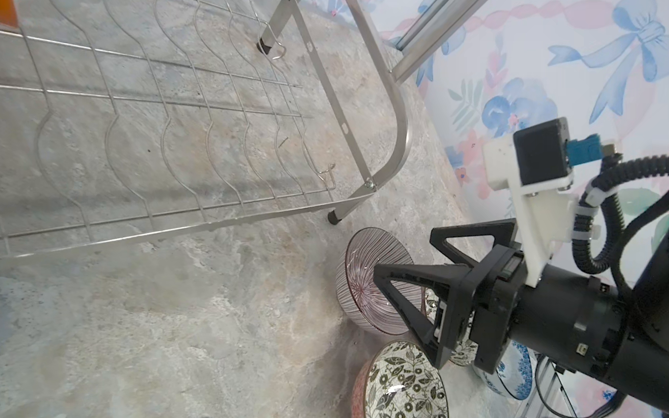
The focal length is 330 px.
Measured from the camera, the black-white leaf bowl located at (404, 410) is 33.3 cm away.
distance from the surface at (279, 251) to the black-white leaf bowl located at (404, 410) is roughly 21.1 cm
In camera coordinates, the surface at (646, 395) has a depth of 15.5 cm.
